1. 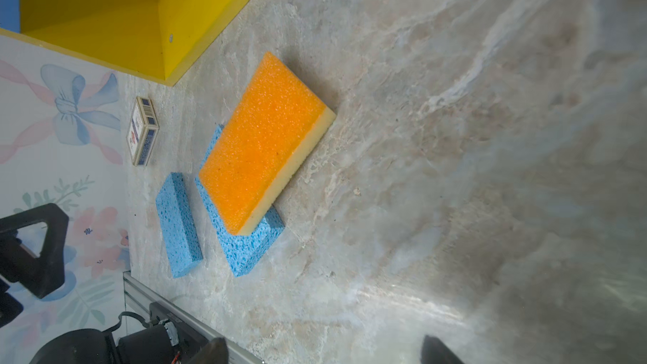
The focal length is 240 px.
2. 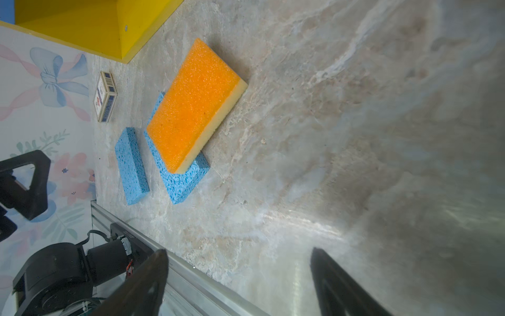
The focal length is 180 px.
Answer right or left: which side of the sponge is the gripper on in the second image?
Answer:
right
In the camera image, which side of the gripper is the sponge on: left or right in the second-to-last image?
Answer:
left
